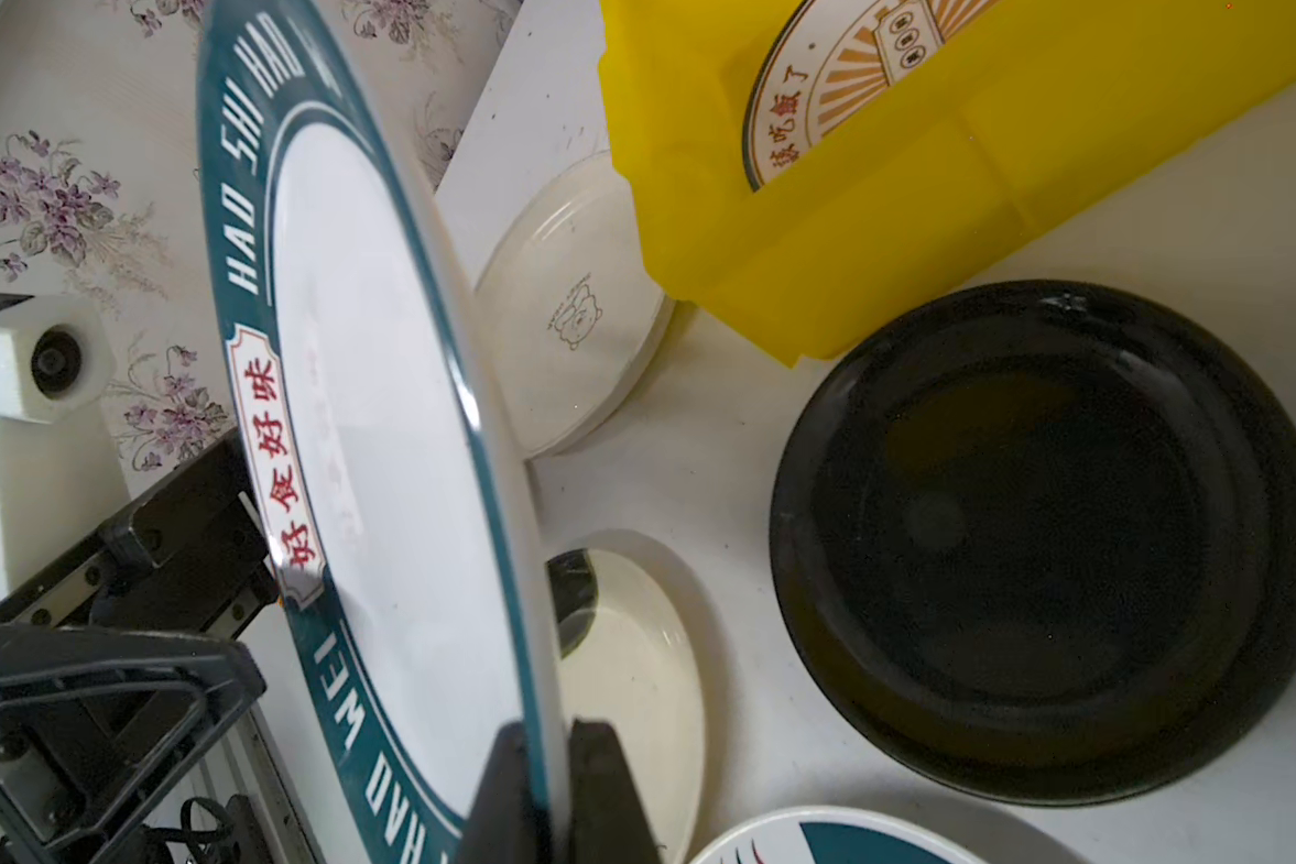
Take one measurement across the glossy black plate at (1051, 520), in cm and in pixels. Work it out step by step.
True span ≈ 14.3 cm
Opposite edges: (1047, 281), (1047, 804)
Apparent span = 804 - 281 = 523 px
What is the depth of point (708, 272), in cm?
25.9
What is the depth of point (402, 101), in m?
0.79
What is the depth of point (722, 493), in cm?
33.1
